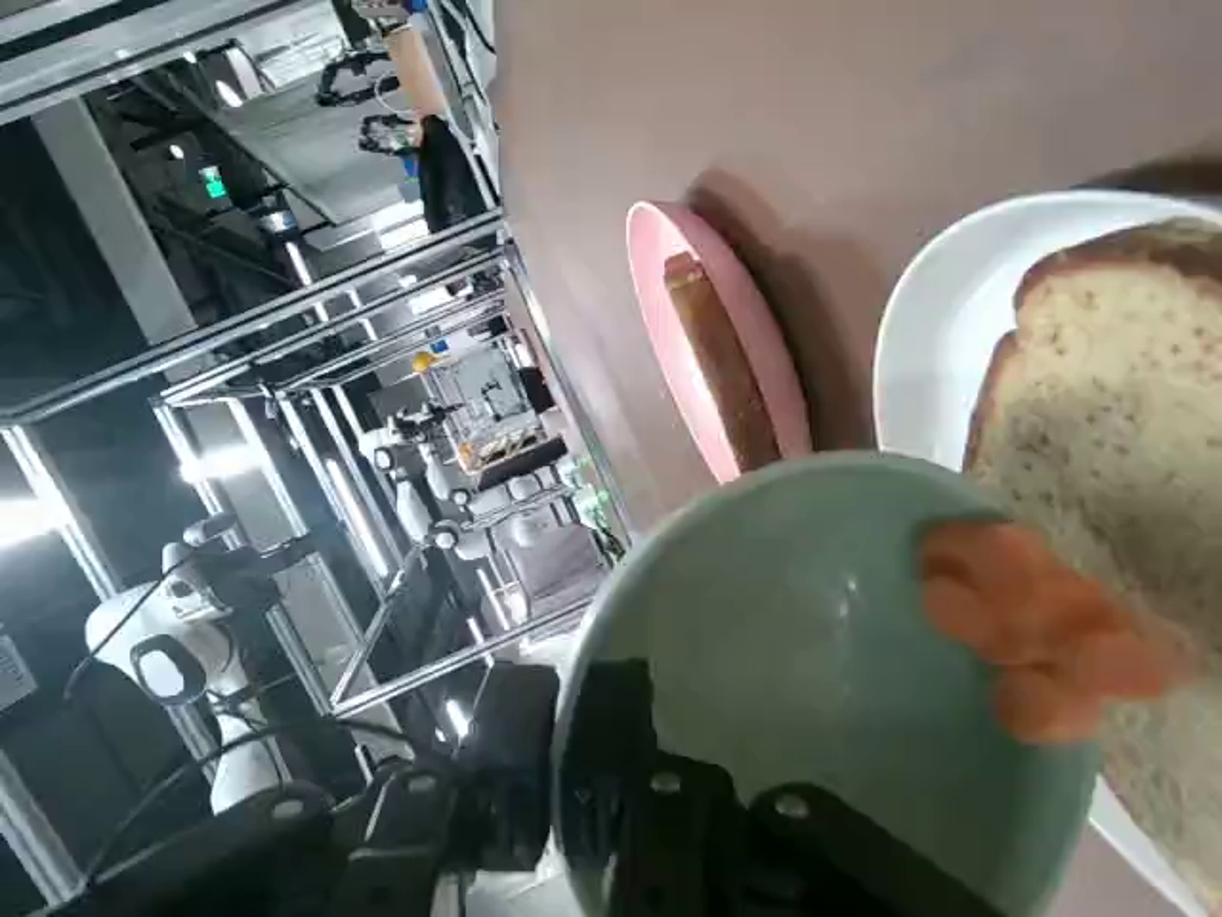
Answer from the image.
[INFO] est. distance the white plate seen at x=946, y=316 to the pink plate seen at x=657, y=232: 24.5 cm
